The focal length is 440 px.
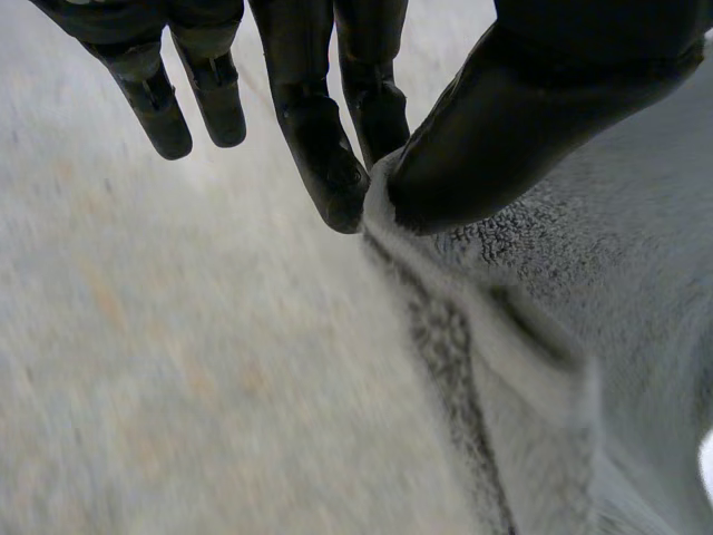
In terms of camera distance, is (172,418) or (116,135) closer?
(172,418)

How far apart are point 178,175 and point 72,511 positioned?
426mm

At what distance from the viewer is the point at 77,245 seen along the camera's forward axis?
0.561 meters

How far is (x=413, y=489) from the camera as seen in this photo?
1.766ft

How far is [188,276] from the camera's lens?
57.4 centimetres

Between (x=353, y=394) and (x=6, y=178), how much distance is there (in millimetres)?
538

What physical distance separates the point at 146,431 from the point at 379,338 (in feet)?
1.003

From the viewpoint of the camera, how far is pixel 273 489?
1.681 ft

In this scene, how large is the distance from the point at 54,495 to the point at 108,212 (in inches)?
13.47

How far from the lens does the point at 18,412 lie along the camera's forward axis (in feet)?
1.617

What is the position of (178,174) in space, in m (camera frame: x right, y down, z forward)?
(-0.253, -0.137, 0.617)

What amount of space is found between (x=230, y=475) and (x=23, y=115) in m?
0.562

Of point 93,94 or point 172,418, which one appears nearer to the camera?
point 172,418

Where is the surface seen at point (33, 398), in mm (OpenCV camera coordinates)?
(-374, 147, 500)

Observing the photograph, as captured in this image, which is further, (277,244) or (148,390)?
(277,244)

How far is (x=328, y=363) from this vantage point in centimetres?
57.1

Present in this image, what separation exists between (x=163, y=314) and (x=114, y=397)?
110mm

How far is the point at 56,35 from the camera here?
0.651 meters

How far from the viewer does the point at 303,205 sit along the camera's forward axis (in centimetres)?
63.7

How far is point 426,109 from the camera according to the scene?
735 millimetres

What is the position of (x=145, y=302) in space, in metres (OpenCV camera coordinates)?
(-0.270, 0.040, 0.554)
